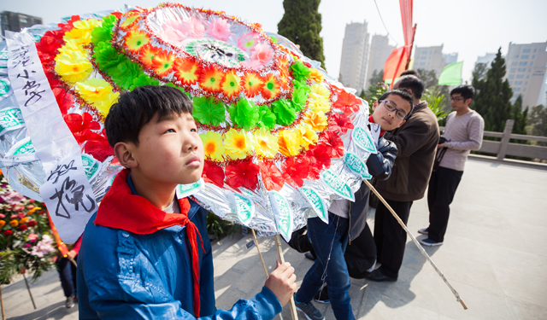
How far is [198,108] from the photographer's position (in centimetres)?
107

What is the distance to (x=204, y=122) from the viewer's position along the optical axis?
3.48 ft

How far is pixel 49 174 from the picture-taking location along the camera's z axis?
0.87m

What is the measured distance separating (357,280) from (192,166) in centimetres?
250

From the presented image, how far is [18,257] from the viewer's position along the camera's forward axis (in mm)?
1751

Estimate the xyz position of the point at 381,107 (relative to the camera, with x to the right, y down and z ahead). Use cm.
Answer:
(73, -36, 182)

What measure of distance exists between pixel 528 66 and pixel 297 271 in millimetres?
91076

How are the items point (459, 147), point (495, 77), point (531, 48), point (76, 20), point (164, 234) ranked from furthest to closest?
point (531, 48), point (495, 77), point (459, 147), point (76, 20), point (164, 234)

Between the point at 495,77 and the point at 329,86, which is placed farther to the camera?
the point at 495,77

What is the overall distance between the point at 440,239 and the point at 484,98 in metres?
14.7

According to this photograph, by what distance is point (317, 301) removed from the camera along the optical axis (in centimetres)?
240

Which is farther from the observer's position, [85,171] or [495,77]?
[495,77]

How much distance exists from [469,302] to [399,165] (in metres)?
1.43

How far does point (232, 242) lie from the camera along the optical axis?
346cm

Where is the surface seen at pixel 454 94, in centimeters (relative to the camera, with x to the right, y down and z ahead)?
(229, -84, 342)

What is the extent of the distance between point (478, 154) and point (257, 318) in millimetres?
13207

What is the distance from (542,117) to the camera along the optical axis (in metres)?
23.7

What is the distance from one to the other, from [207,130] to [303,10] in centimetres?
765

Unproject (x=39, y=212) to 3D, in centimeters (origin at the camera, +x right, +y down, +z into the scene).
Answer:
(-163, 36, 188)

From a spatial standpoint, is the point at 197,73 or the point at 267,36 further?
the point at 267,36

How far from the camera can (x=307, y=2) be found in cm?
737

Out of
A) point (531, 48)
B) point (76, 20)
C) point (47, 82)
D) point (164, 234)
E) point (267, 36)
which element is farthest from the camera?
point (531, 48)

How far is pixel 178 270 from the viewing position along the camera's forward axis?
0.88 meters
